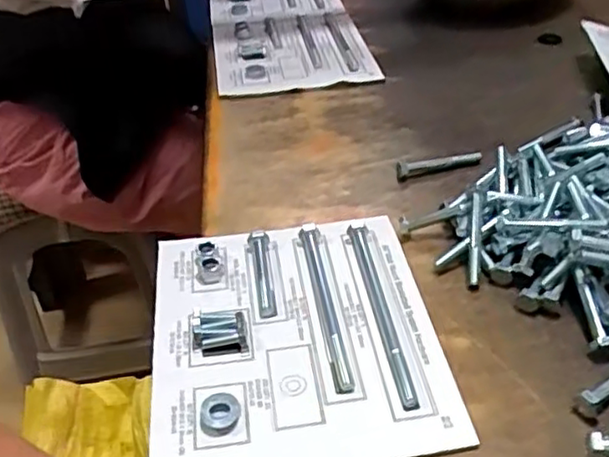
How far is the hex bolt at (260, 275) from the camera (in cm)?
50.7
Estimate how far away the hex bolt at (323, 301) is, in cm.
48.2
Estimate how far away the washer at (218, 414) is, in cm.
41.3
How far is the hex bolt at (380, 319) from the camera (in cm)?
48.3
